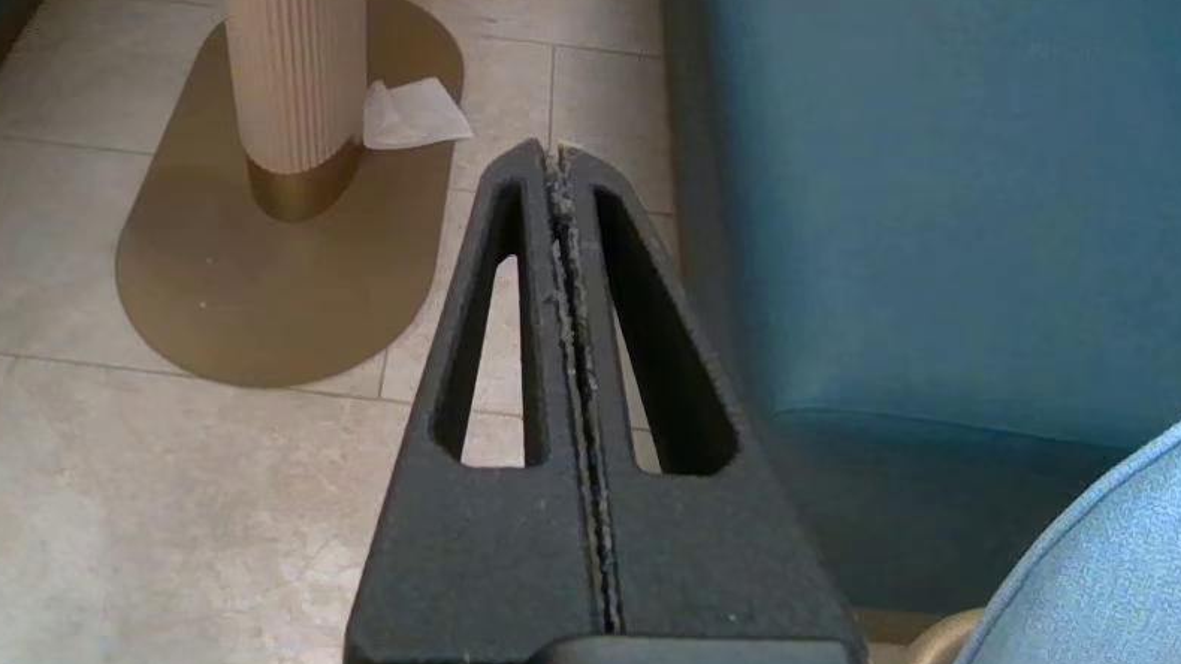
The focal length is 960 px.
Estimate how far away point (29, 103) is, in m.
1.28
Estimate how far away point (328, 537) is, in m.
0.94
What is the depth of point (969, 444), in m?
0.62
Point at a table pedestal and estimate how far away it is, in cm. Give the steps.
Position in the image: (287, 219)
Opposite edges: (151, 165), (443, 212)
Size in the image = √((443 - 151)² + (212 - 165)²) = 296 px
Real size ≈ 38.2 cm
Distance = focal length × real size / size in the image = 960 × 38.2 / 296 = 123.9 cm
